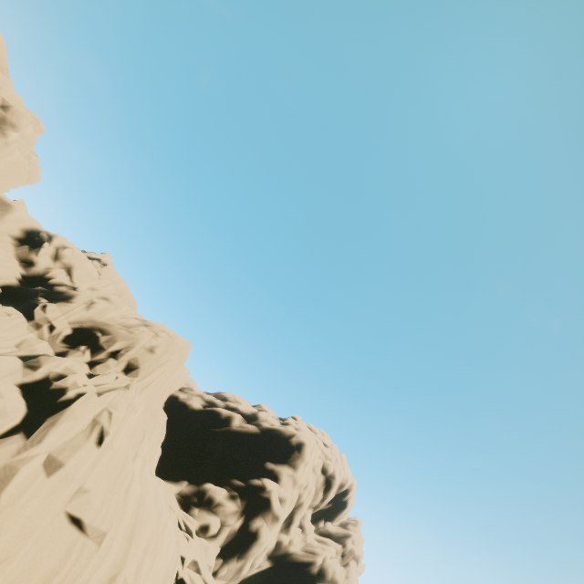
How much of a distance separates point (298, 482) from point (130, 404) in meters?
20.6

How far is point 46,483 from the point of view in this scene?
986 cm

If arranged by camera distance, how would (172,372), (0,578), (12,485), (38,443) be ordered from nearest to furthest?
(0,578) < (12,485) < (38,443) < (172,372)

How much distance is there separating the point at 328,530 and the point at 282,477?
45.4ft

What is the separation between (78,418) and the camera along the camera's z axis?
1241 centimetres

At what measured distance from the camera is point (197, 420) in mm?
29578

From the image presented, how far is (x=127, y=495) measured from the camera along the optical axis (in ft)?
41.0

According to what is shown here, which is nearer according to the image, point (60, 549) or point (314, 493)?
point (60, 549)

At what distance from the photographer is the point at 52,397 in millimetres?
13055

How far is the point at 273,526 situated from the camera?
25.7 metres

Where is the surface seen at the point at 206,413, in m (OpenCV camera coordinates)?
(-8.76, 12.51, 29.98)

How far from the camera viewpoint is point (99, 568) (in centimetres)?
1023

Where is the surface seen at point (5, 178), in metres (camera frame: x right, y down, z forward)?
(-25.98, -10.32, 26.52)

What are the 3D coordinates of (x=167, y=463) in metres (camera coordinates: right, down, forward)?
(-10.53, 14.47, 24.69)

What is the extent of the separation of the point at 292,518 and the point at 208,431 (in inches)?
505

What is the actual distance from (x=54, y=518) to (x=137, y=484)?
4.20 m

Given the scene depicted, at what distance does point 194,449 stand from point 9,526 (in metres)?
20.2

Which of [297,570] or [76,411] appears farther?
[297,570]

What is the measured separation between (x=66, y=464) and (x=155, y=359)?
11062 mm

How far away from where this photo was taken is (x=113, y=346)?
20.0m

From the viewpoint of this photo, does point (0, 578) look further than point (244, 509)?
No

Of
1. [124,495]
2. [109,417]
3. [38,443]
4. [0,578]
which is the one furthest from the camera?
[109,417]

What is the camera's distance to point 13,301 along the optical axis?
20266 millimetres
